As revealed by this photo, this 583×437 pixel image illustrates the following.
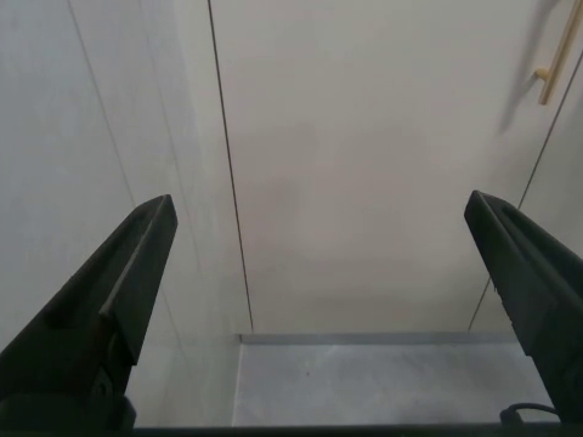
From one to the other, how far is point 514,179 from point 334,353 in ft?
1.537

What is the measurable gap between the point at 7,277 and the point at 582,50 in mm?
533

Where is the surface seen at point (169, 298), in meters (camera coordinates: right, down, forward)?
(-0.113, 0.074, 0.365)

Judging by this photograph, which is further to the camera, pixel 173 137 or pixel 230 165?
pixel 230 165

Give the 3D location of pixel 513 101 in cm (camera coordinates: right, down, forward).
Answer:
(25.2, -13.3, 44.6)

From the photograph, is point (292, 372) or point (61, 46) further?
point (292, 372)

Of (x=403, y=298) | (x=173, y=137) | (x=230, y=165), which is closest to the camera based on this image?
(x=173, y=137)

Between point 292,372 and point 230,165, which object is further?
point 292,372

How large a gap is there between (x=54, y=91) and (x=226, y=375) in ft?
1.849

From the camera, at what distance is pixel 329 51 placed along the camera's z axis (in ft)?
1.335

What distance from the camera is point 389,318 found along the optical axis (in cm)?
71.1

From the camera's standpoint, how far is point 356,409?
0.708m

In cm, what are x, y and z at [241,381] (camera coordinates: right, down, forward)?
(-9.6, 31.2, 75.0)

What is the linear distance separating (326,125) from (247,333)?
43.9 centimetres

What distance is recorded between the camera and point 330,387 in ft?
2.418

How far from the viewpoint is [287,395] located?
2.391 feet

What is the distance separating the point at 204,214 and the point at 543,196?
45.2 centimetres

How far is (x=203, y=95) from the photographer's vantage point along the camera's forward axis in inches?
17.05

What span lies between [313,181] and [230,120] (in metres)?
0.131

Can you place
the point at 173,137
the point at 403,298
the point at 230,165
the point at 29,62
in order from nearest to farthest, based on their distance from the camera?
the point at 29,62 < the point at 173,137 < the point at 230,165 < the point at 403,298

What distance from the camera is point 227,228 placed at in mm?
557

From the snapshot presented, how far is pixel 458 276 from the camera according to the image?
63.6cm

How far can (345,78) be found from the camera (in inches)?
16.73
